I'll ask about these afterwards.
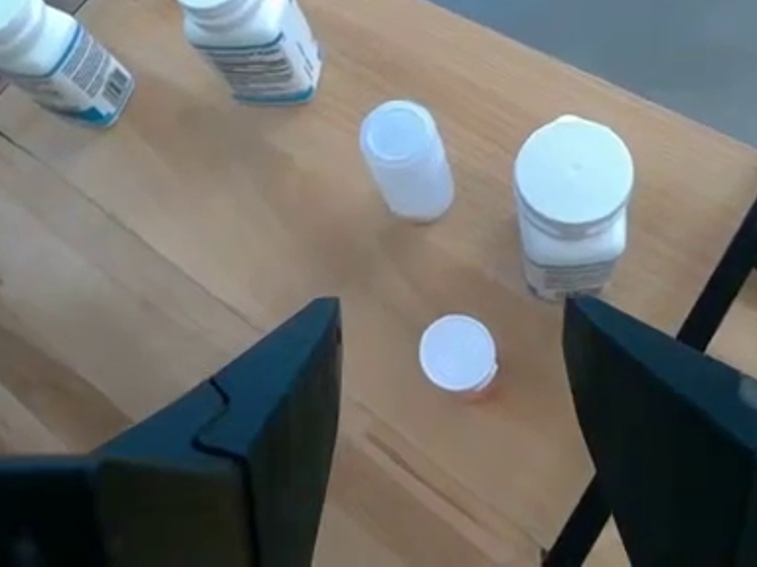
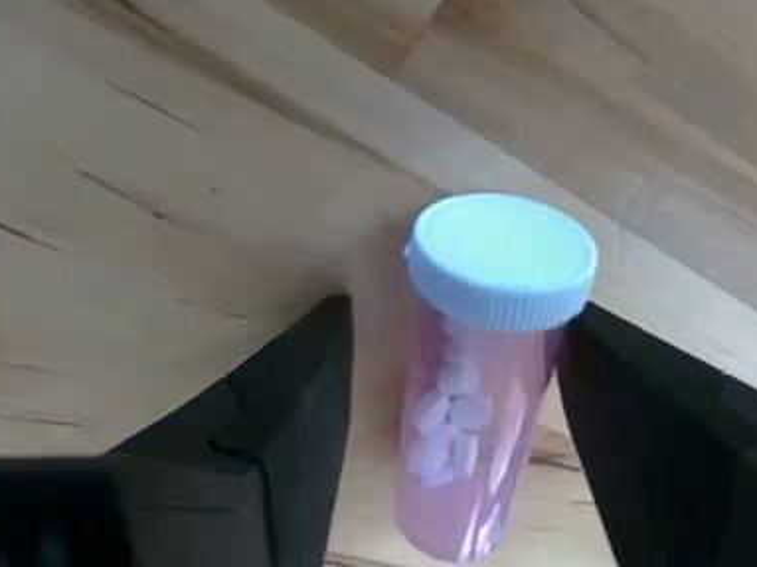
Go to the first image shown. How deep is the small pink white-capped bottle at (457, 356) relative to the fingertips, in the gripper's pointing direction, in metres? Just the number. 0.094
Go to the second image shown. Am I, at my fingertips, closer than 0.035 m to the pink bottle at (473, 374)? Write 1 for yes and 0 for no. 1
